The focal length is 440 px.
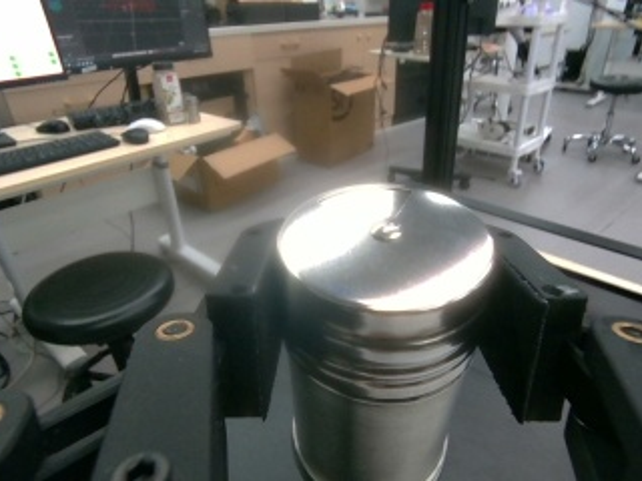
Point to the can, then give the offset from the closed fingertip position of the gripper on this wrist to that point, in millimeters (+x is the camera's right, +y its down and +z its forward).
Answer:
[386,301], offset (-3, 1, -52)

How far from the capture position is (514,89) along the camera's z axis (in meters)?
2.27

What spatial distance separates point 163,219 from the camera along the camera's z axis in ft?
7.28

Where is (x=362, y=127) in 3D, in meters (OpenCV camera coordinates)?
(0.267, -0.734, 2.821)

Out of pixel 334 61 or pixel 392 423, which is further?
pixel 334 61

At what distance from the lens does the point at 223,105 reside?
2.54 metres

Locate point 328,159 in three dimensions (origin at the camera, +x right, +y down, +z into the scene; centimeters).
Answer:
(4.5, -50.8, 273.2)

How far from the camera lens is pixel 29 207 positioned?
141.6 cm

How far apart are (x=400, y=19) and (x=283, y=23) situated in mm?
974

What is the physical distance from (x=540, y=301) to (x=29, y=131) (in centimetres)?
162.5

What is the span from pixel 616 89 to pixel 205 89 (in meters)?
2.41

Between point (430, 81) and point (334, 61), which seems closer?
point (430, 81)

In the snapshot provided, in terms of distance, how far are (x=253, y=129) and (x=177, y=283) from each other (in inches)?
42.33

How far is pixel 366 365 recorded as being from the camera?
0.217 feet

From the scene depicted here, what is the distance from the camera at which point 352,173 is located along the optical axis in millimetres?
2672

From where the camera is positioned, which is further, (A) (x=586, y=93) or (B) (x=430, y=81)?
(A) (x=586, y=93)

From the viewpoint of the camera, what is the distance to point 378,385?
0.07 metres

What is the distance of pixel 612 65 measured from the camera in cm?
419.2
